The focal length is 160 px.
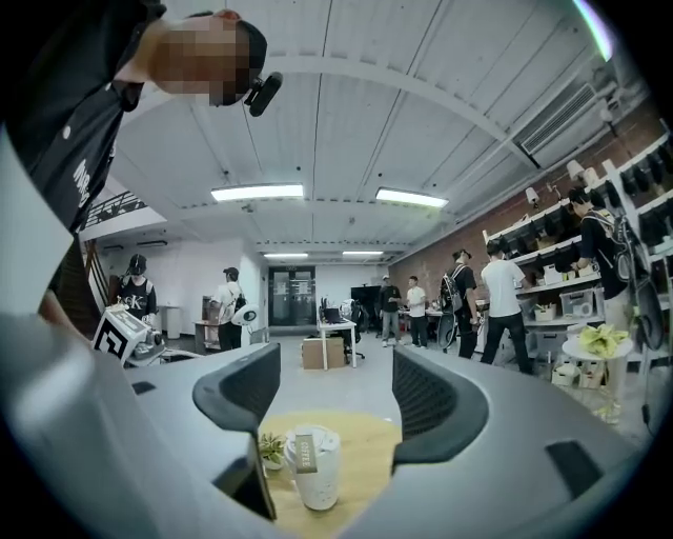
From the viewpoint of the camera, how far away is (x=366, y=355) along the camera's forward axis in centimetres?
295.0

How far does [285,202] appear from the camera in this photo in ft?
8.63

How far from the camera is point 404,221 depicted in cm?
349.9

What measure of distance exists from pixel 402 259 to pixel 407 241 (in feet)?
2.40

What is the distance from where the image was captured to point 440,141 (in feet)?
4.76

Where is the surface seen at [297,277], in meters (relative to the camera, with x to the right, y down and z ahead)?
(-1.326, 0.381, 5.502)

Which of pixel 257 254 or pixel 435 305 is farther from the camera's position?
pixel 257 254

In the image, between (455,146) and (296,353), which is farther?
(296,353)

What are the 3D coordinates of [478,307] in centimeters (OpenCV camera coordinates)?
(250.6, 71.9, 216.4)

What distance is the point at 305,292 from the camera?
541.7 centimetres

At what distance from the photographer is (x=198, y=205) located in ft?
7.66

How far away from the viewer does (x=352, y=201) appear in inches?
108.60

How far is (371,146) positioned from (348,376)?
3169 millimetres

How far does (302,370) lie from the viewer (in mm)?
2425

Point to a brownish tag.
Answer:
[302, 452]

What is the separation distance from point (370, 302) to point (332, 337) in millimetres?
2916

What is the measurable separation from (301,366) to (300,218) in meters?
2.90

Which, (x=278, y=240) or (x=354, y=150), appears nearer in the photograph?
(x=354, y=150)
